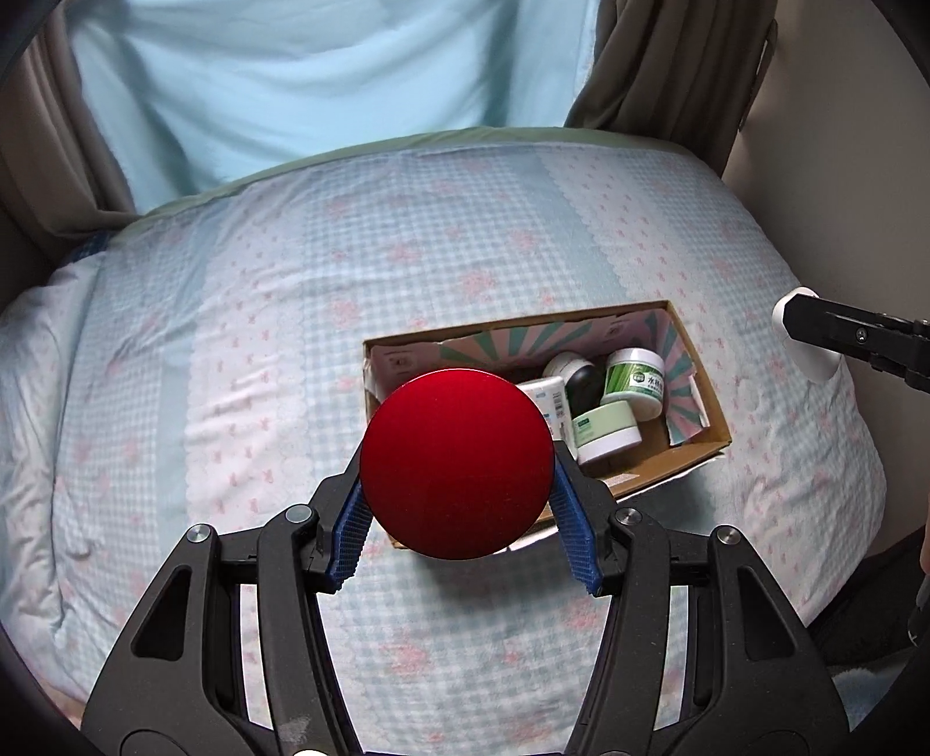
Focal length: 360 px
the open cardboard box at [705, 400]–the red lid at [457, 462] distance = 0.32 m
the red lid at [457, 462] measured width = 0.05 m
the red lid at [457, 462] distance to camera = 0.09 m
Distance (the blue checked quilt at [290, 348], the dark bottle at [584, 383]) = 0.33 m
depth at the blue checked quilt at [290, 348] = 0.39 m
